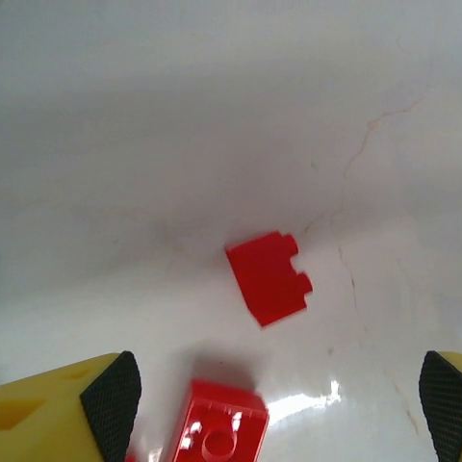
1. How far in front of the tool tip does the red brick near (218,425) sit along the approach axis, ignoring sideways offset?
2.8 centimeters
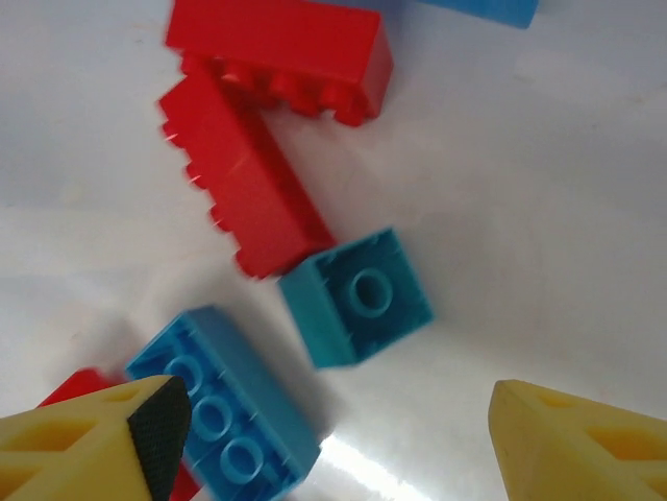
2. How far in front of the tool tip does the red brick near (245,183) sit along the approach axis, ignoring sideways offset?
4.3 centimeters
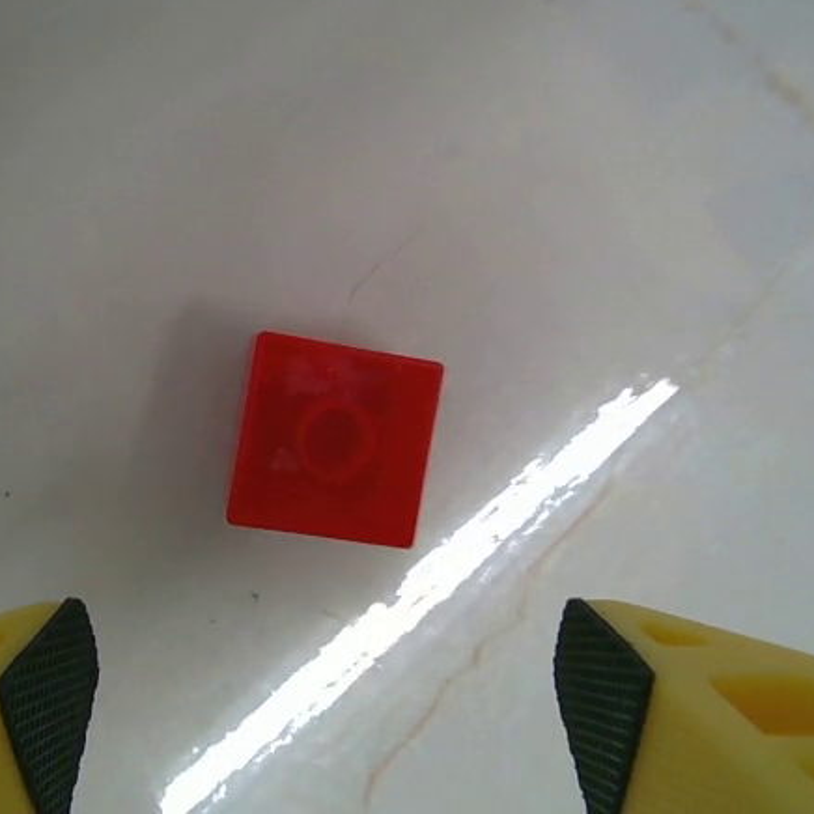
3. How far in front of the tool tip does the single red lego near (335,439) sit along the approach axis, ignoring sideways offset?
3.6 centimeters
